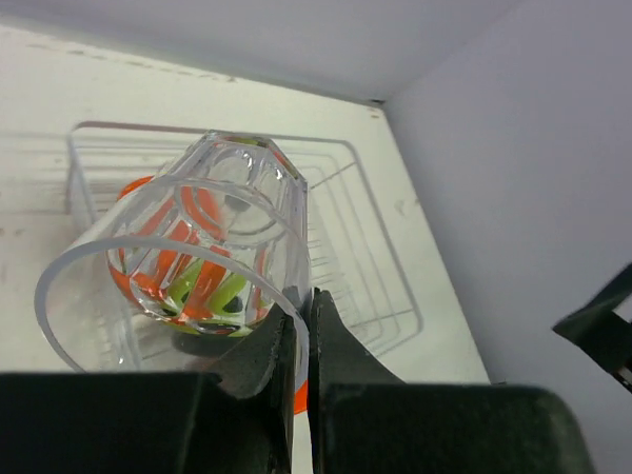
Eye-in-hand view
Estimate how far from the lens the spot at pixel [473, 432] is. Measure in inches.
1.2 inches
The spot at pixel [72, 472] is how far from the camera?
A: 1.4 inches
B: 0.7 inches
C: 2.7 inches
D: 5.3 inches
A
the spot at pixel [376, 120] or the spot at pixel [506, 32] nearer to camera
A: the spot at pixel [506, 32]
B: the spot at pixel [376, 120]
A
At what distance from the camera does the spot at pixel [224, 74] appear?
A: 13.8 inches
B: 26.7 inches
B
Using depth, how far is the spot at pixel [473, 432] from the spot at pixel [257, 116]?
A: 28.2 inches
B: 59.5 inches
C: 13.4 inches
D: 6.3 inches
A
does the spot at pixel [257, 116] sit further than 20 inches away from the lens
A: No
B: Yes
B
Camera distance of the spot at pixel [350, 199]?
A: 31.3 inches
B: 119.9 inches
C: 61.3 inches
A
